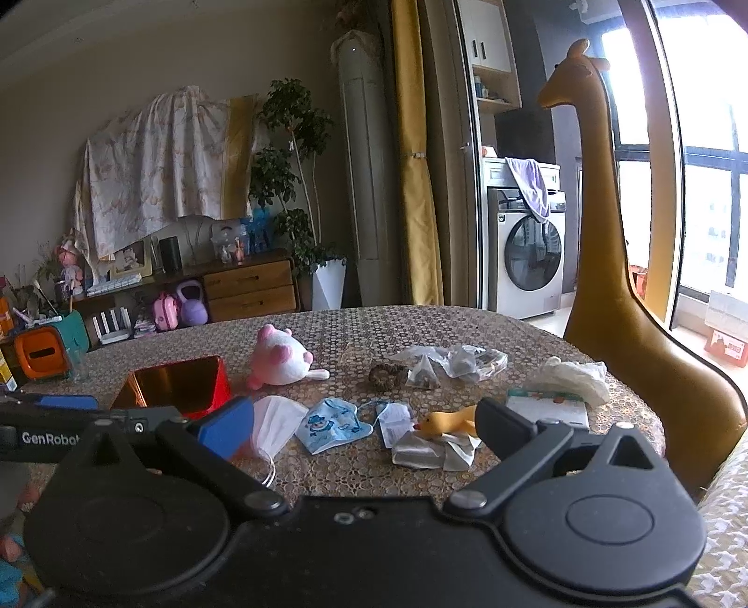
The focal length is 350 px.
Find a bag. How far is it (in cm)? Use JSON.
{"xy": [164, 307], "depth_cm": 177.1}
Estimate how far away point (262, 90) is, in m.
1.765
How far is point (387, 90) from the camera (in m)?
1.653
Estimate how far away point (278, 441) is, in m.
0.412
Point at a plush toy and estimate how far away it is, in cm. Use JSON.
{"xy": [279, 359], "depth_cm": 52.2}
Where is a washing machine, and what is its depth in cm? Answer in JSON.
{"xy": [526, 249], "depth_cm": 194.9}
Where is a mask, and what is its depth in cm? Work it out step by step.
Position in the image: (331, 423)
Endpoints: (296, 435), (356, 414)
Size in pixels = √((356 − 296)² + (435 − 414)²) = 64 px
Real size ≈ 8.7 cm
Depth = focal length × real size ÷ size in pixels = 350 × 8.7 ÷ 64 = 47.6 cm
